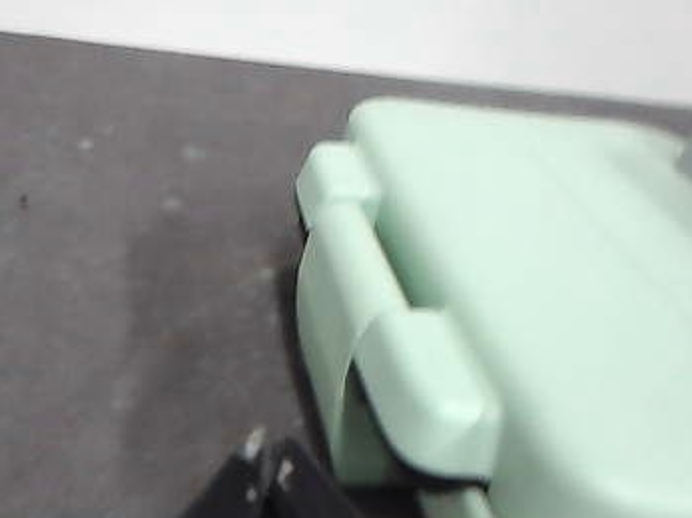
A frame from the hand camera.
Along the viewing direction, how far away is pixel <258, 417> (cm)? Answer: 34.1 centimeters
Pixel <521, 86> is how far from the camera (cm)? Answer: 78.4 centimeters
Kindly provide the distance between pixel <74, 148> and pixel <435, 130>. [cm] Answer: 23.0 centimeters
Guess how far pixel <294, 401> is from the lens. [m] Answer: 0.354 meters
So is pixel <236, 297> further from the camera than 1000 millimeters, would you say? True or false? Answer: False
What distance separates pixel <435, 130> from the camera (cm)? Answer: 39.1 centimeters
